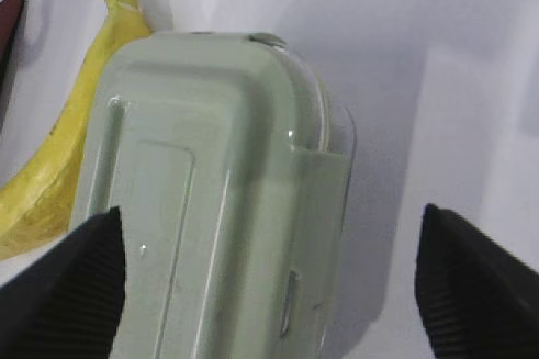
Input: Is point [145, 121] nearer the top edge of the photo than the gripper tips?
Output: Yes.
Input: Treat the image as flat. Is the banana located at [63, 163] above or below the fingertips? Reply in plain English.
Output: In the image, the banana located at [63, 163] is above the fingertips.
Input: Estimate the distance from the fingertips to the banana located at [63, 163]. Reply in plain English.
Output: Looks like 16.5 cm.
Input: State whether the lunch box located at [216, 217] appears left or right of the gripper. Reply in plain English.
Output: Easy: left.
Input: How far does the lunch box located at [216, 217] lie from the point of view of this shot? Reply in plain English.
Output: Roughly 15.4 cm from the viewpoint.
